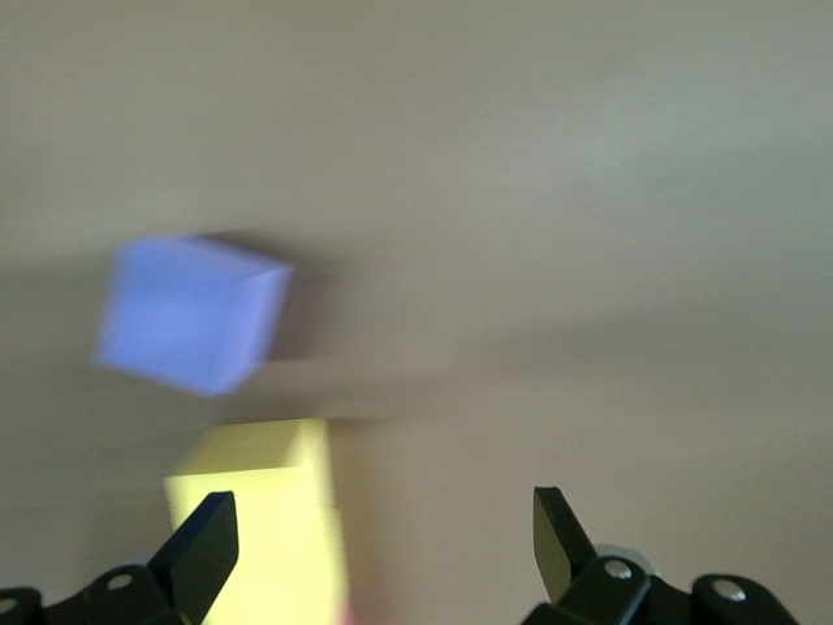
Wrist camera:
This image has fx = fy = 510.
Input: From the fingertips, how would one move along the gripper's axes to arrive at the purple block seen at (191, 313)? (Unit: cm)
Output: left: 9.5 cm; up: 5.2 cm; forward: 7.7 cm
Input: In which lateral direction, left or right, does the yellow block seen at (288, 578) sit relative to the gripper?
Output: left
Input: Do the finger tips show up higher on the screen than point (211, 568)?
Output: yes
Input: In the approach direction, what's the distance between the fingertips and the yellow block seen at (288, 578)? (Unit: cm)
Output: 8.6 cm
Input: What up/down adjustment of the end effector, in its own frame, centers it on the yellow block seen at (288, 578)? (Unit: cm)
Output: down: 8.8 cm
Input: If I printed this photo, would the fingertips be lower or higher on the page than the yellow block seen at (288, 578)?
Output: higher
